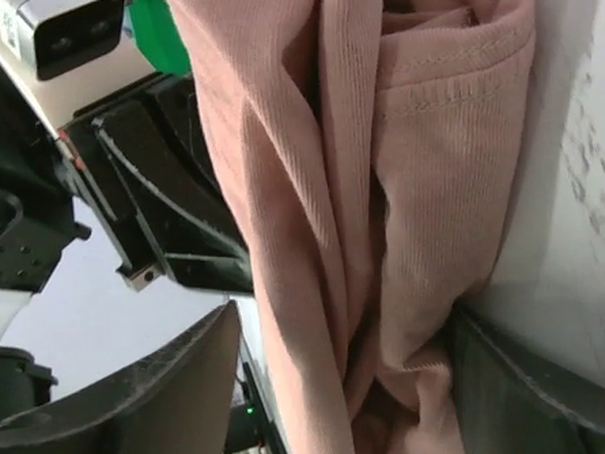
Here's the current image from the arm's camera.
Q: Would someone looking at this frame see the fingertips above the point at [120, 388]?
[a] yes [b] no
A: a
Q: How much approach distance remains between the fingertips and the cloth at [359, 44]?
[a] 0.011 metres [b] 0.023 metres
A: a
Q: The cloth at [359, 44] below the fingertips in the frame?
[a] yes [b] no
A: b
